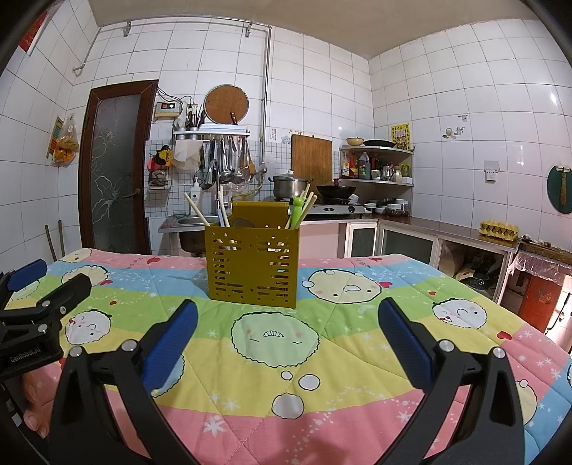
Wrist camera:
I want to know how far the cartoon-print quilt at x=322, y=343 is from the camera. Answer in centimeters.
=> 24.8 cm.
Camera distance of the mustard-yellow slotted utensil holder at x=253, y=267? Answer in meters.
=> 0.341 m.
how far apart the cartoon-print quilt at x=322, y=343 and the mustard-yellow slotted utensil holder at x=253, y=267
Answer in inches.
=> 6.3 in.
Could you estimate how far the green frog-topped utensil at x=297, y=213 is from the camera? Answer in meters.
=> 0.387 m.
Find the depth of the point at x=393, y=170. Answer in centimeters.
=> 183.7 cm.
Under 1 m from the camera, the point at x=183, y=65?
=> No.
